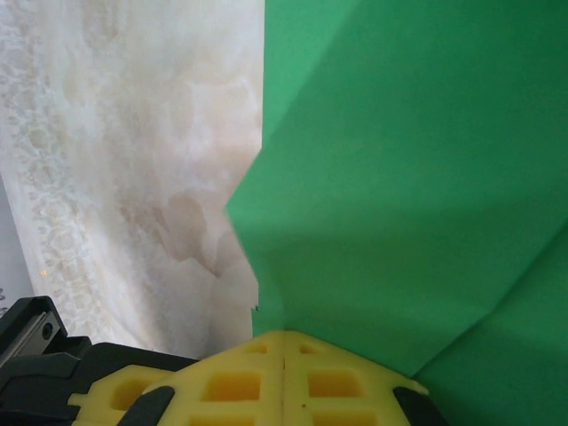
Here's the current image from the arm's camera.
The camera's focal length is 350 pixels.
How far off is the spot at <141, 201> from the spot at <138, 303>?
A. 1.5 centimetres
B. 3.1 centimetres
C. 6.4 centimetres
C
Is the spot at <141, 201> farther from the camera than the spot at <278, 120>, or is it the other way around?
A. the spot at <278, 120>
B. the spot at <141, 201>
B
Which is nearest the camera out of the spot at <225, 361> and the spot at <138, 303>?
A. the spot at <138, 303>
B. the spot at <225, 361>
B
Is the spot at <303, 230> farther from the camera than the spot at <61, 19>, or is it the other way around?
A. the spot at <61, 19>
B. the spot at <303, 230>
A
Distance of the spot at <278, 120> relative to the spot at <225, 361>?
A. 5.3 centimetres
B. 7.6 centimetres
A
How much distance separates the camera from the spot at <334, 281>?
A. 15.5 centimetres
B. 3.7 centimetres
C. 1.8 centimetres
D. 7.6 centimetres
D
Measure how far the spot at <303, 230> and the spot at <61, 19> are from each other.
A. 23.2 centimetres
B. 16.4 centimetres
B
